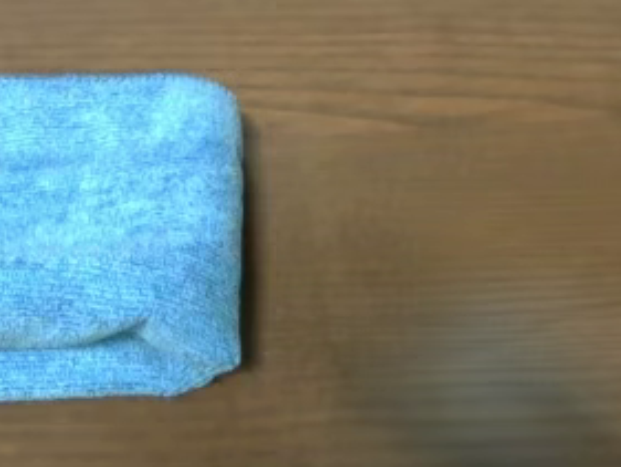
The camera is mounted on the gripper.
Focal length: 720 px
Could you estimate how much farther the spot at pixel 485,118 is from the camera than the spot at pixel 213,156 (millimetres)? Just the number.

46

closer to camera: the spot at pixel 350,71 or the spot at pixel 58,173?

spot at pixel 58,173

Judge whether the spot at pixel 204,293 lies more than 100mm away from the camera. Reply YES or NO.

YES

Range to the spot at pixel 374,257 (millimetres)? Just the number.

261

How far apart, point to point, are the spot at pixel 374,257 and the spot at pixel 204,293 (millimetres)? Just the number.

66

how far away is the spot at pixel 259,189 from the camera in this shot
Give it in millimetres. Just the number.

290

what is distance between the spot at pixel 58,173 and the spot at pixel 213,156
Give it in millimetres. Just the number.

51

